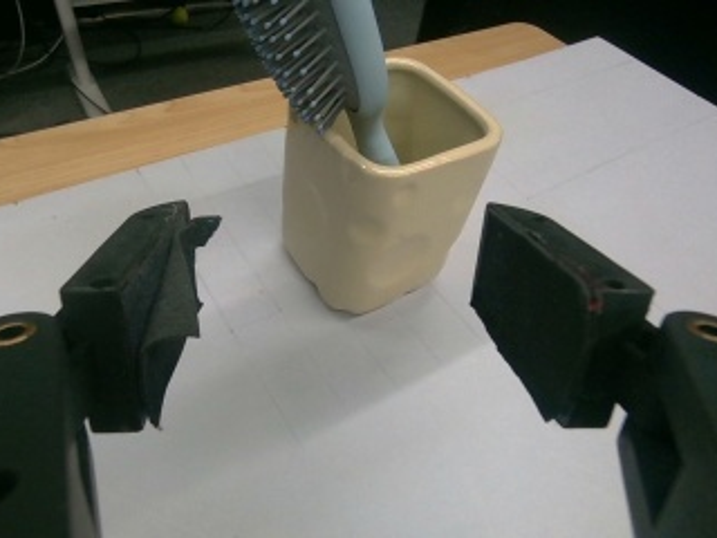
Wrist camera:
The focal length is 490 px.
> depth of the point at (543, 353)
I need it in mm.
92mm.
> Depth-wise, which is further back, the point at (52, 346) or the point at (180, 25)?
The point at (180, 25).
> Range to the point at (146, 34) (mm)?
1735mm.
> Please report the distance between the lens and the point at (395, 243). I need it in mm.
230mm.
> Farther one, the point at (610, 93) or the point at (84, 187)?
The point at (610, 93).
